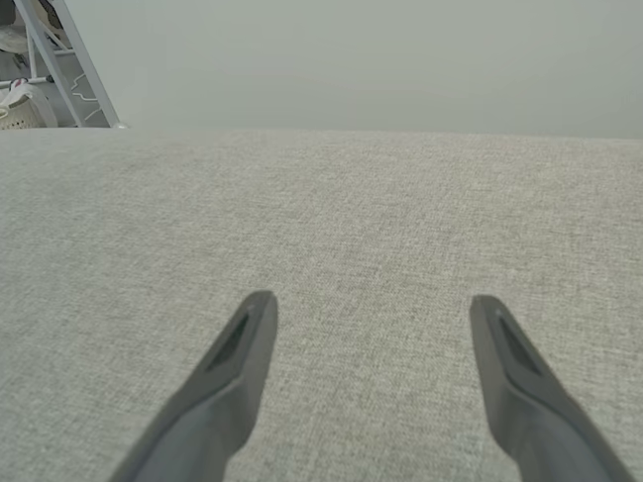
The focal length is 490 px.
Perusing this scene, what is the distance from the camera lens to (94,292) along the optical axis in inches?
7.80

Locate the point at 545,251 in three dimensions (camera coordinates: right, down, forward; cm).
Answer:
(8.3, 0.4, 17.3)

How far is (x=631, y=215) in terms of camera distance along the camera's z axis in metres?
0.184

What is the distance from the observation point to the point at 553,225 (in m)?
0.186

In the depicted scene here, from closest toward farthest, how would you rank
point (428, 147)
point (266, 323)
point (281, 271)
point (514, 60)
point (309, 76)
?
point (266, 323) < point (281, 271) < point (428, 147) < point (514, 60) < point (309, 76)

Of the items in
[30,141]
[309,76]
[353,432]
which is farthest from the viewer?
[309,76]

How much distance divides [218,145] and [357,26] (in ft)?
0.805

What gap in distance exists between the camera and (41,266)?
0.721 ft

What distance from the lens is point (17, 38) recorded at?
6.362 ft

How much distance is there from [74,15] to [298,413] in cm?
66.6

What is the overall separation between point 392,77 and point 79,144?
0.292 metres

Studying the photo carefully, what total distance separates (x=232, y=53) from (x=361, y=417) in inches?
20.03

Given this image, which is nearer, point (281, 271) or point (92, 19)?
point (281, 271)

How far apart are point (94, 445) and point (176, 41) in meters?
0.538

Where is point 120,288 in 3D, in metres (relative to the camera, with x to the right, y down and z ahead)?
(-0.079, 0.019, 0.197)

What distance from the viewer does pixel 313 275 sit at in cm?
18.4

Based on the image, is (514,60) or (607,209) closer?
(607,209)

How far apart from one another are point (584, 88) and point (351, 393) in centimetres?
39.1

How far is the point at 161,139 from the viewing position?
1.063 feet

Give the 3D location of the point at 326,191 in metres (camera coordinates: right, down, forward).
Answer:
(0.003, -0.024, 0.234)

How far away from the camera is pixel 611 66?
0.390 m

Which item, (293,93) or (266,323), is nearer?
(266,323)

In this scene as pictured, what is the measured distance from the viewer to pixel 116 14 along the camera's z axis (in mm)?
599
